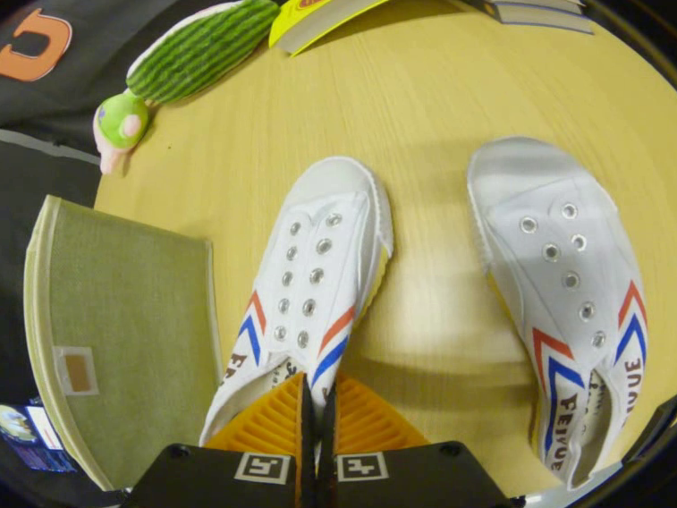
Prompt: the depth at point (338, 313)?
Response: Roughly 13.5 centimetres

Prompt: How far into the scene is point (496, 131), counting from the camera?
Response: Roughly 17.8 centimetres

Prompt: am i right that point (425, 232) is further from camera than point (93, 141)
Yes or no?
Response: No

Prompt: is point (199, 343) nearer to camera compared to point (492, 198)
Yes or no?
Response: No

